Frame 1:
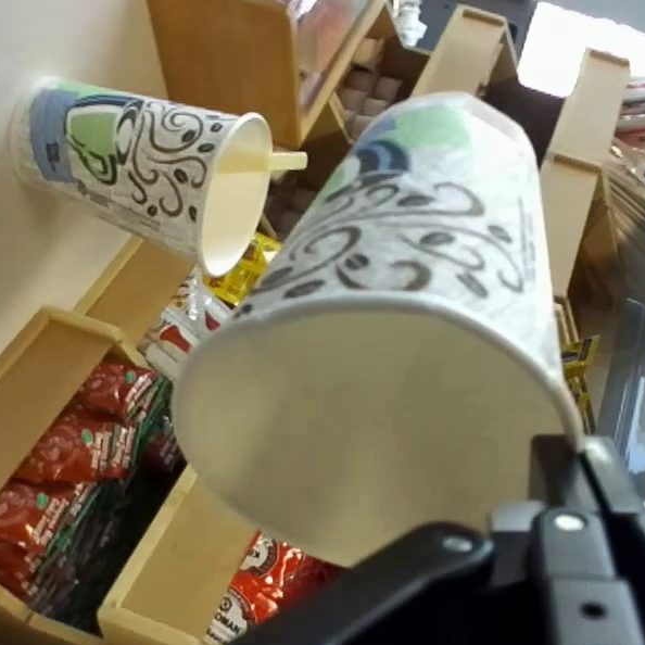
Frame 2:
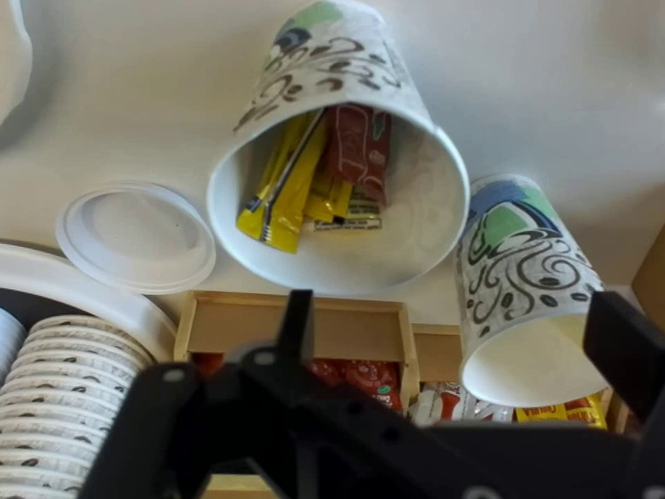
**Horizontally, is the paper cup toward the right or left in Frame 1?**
Left

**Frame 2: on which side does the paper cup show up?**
Right

